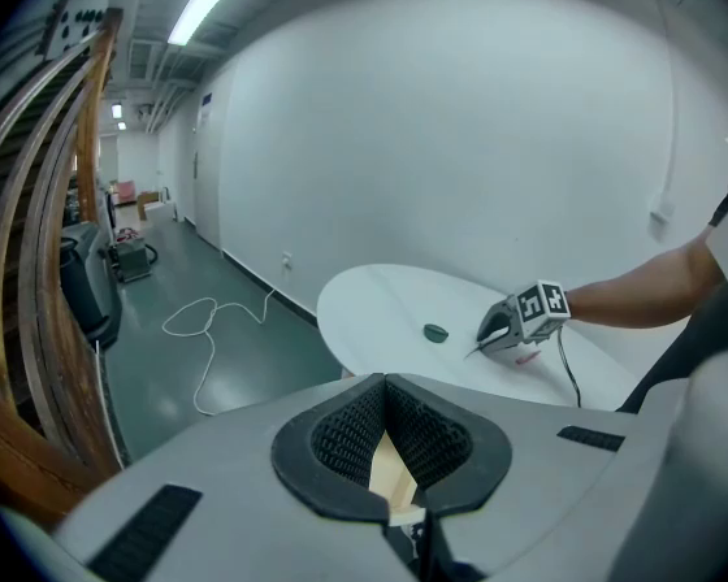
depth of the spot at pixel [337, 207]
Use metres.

0.953 m

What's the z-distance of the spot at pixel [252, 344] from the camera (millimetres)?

1160 mm

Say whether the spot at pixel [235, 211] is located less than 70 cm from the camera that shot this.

no

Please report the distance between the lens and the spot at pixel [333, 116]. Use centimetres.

77.1 cm

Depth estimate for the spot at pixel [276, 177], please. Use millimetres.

1118 mm

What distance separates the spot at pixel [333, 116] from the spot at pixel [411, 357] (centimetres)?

110.9 cm

